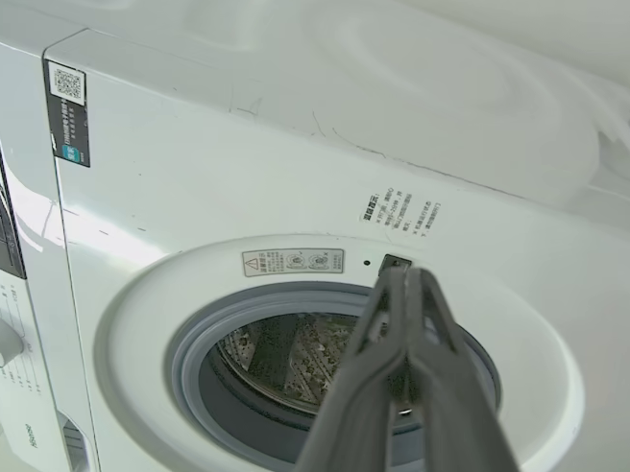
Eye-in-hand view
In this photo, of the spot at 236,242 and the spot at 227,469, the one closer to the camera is the spot at 236,242.
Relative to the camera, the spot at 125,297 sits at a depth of 42.9 cm.
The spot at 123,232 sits 36.9 cm from the camera.
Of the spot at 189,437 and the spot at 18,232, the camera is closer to the spot at 18,232.
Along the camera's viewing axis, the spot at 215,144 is 31.0 cm out.
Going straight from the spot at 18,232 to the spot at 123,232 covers 8.7 cm.
